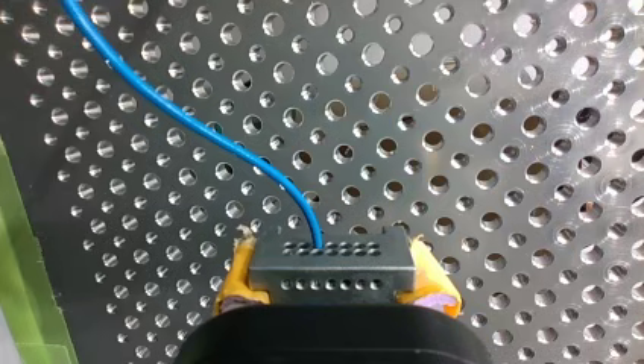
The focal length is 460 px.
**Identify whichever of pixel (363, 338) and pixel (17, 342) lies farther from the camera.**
Pixel (17, 342).

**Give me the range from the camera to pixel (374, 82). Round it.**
20 centimetres.

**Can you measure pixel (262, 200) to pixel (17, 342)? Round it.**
20 centimetres.

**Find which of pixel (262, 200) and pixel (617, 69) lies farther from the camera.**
Pixel (262, 200).

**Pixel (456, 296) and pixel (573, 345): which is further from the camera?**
Pixel (573, 345).

